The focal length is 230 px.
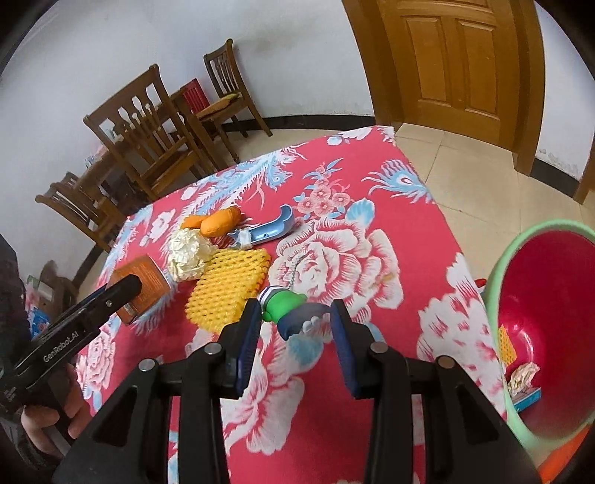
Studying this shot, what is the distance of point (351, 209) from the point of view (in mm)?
219

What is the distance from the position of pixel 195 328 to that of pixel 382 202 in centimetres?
21.9

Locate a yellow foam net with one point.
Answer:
[227,290]

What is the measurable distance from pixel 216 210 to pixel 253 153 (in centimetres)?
153.0

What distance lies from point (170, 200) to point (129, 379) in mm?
411

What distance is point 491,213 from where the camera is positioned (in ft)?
2.283

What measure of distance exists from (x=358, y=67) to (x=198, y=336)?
1401 millimetres

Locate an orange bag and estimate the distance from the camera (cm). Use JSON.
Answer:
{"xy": [214, 223], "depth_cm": 22.0}

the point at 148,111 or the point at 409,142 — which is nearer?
the point at 148,111

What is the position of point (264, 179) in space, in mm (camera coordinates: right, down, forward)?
(-43, -93, 306)

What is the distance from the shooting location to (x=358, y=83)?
105.2 centimetres

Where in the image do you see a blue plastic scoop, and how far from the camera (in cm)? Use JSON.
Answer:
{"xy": [266, 228], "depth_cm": 22.8}

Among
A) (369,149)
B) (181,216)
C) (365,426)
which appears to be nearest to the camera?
(365,426)

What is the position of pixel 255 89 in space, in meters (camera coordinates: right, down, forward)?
(-0.323, -1.267, 1.511)

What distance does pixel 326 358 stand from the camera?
14.4 centimetres

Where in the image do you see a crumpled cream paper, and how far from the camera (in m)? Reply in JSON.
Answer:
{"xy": [188, 252], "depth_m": 0.201}

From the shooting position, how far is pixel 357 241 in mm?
194

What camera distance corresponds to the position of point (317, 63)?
107.1cm

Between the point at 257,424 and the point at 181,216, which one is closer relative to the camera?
the point at 257,424

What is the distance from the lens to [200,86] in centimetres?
166.5

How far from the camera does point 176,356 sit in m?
0.182
